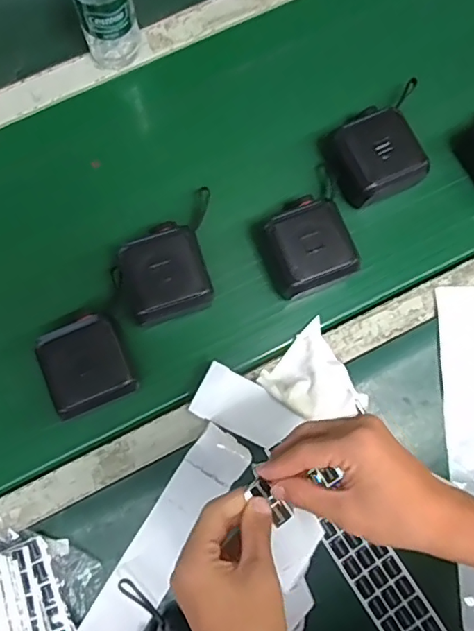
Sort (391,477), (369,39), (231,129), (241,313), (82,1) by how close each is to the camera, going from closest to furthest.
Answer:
(391,477) < (82,1) < (241,313) < (369,39) < (231,129)

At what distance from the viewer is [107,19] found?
0.527 meters

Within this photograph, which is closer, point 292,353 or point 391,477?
point 391,477

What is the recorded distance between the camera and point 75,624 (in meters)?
0.521

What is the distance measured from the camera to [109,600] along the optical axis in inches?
21.02

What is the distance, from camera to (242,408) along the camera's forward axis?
0.553 meters

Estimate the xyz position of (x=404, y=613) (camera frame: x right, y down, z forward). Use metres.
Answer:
(0.168, 0.300, 0.544)

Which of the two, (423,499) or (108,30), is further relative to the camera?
(108,30)

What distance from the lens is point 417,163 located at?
1.857 feet

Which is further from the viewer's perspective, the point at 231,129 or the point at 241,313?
the point at 231,129

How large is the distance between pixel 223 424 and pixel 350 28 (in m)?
0.597

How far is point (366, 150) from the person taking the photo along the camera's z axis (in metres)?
0.564

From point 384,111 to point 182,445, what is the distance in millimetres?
429

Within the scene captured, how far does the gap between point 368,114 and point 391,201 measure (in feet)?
0.351

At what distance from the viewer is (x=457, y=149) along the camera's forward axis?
2.023 feet

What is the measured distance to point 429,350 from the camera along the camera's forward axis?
0.582 m

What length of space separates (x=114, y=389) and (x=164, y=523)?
0.499ft

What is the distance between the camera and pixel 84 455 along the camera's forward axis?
55.3cm

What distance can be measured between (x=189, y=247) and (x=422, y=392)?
301 mm

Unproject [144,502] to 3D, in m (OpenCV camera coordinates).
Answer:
(-0.099, 0.199, 0.555)

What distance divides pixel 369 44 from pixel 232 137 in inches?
9.80

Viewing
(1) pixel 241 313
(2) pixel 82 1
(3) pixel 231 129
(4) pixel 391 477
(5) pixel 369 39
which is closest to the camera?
(4) pixel 391 477

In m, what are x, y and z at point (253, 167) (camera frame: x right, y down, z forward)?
(0.028, -0.256, 0.870)
